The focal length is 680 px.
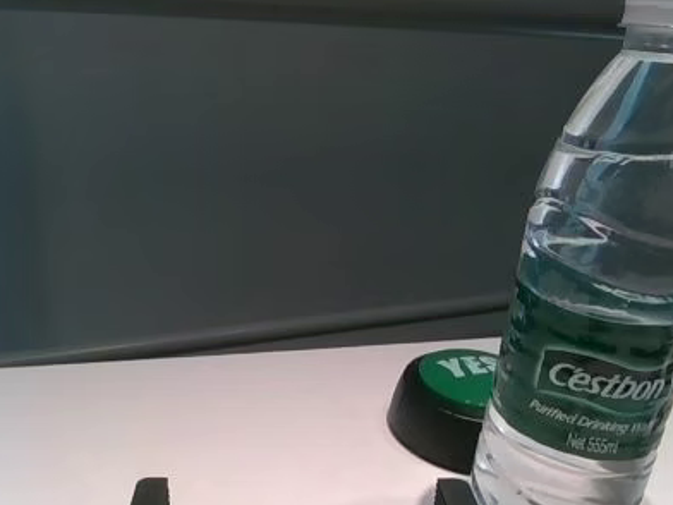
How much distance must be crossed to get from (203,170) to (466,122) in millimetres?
368

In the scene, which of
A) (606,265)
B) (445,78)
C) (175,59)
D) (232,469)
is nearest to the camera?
(606,265)

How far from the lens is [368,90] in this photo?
875 mm

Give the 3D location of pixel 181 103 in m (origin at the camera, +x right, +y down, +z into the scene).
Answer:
(-0.181, -0.172, 0.786)

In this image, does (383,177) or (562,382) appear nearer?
(562,382)

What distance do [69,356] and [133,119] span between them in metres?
0.281

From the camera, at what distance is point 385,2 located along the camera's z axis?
683 millimetres

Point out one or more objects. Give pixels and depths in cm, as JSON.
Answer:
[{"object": "bottle", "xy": [600, 335], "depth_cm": 22.4}]

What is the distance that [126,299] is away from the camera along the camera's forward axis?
835mm

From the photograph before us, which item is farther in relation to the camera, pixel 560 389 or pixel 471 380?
pixel 471 380

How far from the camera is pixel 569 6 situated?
31.73 inches

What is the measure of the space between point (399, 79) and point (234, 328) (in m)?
0.380

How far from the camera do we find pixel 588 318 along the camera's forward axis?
224 mm

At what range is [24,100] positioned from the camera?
720 mm

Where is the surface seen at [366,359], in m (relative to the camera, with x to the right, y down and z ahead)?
(0.019, 0.071, 0.443)

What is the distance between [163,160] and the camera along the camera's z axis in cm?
79.9

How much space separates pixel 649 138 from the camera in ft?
0.696

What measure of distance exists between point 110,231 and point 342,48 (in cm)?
35.7
